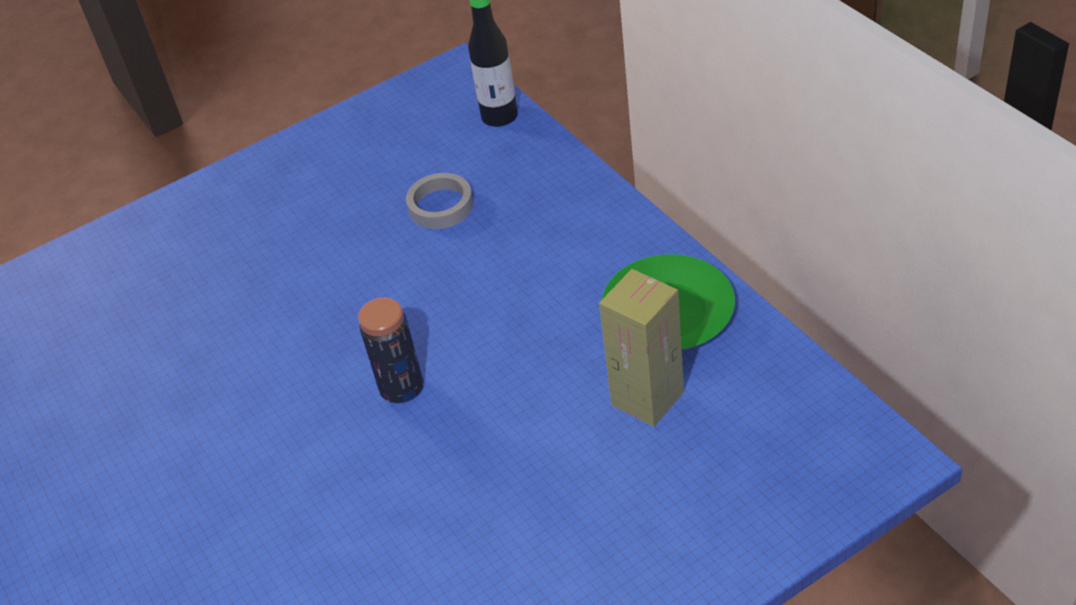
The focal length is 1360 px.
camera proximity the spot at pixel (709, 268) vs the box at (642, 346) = box at (642, 346)
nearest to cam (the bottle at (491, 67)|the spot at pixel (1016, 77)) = bottle at (491, 67)
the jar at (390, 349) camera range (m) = 1.70
